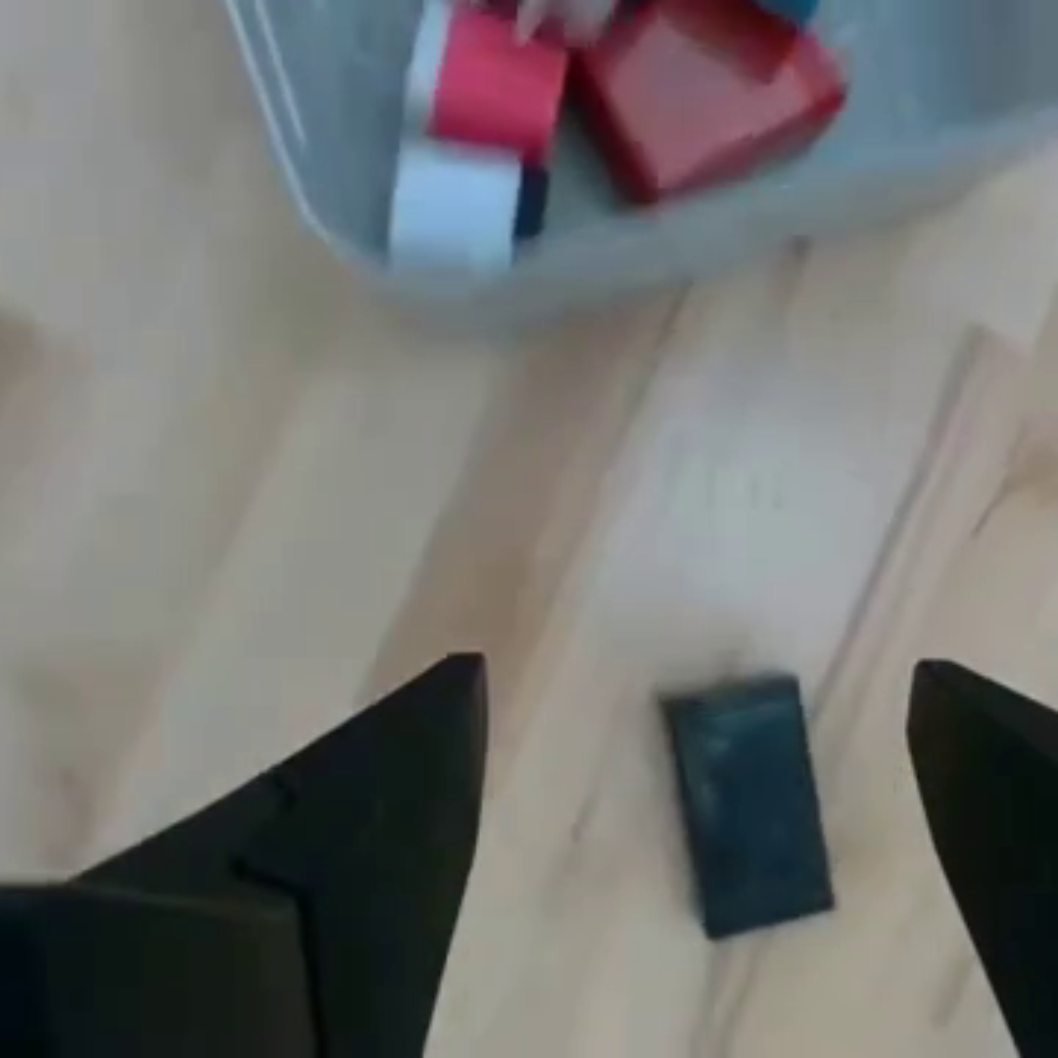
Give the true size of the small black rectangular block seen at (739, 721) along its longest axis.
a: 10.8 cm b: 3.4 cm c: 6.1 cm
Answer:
c
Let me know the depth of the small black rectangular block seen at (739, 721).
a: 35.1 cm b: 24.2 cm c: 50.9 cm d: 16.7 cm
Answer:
b
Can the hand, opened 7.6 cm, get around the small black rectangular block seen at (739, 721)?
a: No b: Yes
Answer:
b
